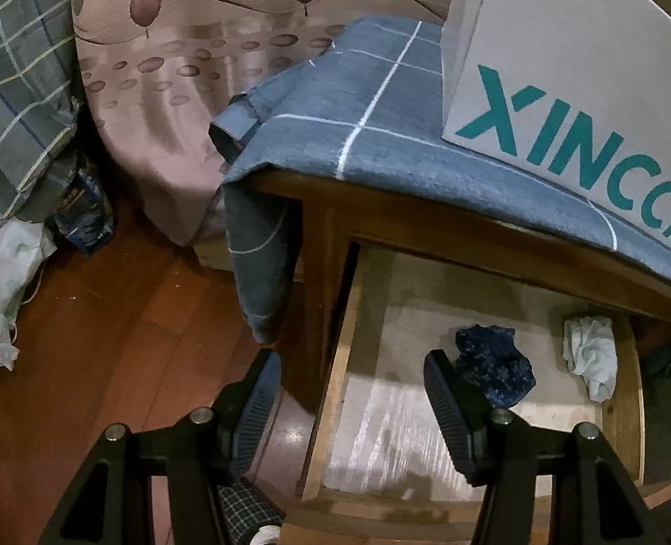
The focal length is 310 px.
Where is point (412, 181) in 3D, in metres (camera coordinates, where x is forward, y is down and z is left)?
(0.108, -0.033, -0.028)

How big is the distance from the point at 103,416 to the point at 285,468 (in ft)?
1.244

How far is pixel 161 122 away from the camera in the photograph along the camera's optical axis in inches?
16.98

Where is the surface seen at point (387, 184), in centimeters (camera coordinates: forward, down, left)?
(11.1, -3.2, -1.9)

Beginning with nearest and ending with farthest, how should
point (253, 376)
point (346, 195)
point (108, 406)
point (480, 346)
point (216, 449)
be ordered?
point (216, 449)
point (253, 376)
point (346, 195)
point (480, 346)
point (108, 406)

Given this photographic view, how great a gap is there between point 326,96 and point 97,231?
30.70 inches

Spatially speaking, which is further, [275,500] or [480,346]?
[275,500]

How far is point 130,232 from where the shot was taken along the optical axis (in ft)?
2.251

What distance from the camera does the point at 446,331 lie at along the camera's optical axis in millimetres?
322

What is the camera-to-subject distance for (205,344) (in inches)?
21.63

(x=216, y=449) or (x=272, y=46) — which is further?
(x=272, y=46)

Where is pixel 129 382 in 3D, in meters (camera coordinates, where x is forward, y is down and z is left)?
(0.489, 0.215, 0.408)

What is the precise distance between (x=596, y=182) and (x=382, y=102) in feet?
0.402

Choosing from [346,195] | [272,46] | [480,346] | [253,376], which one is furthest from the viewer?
[272,46]

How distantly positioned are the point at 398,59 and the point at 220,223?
0.387m

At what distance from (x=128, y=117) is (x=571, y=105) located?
0.606m

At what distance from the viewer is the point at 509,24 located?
0.078 m

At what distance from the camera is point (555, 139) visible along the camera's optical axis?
107 mm

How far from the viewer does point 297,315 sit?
1.953 ft

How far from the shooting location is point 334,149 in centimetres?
11.2

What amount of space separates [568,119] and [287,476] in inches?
22.03

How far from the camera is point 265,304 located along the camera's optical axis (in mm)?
283

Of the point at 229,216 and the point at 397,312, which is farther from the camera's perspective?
the point at 397,312
